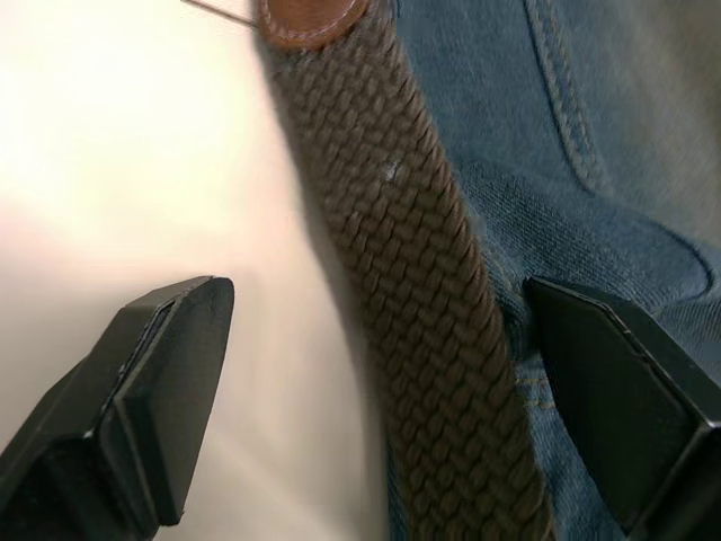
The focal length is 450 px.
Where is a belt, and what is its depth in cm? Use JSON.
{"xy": [417, 293], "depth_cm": 9.1}
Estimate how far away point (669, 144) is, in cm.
16.1
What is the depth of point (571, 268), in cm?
10.5
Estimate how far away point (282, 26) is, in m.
0.10
